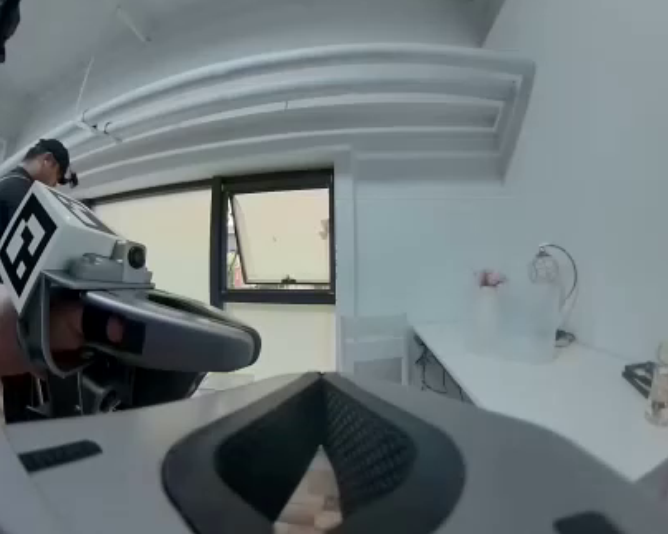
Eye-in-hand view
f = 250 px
Query: How distant is pixel (419,85) from pixel (538,371)?
1. 135 cm 2. 90 cm 3. 201 cm
Result: 1
Query: Estimate depth: pixel (268,27).
1. 82 cm 2. 127 cm 3. 54 cm
Result: 2
Query: which is nearer, pixel (419,85) or pixel (538,371)
1. pixel (538,371) 2. pixel (419,85)
Result: 1
Query: distance from camera to pixel (126,276)?
1. 4 cm 2. 15 cm 3. 2 cm 4. 8 cm
Result: 2
Query: In this photo, does pixel (394,267) lie less than 70 cm from the point the shot was taken from?
1. Yes 2. No
Result: 2
Query: Work out how far pixel (475,238) is from the camera's viewpoint.
1. 63 cm 2. 136 cm
Result: 2
Query: I need to know: is pixel (361,309) over 90 cm from the camera?
1. Yes 2. No
Result: 1
